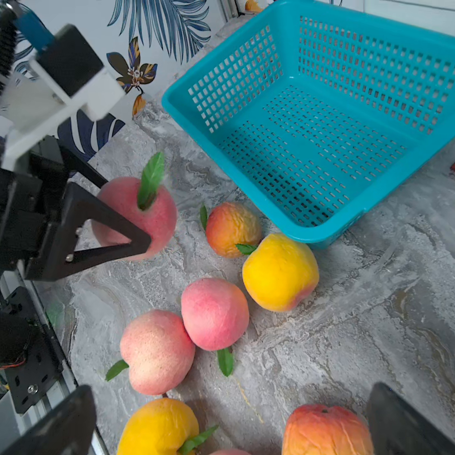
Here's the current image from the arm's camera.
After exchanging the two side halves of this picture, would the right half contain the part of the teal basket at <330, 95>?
no
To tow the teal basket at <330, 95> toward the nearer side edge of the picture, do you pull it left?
no
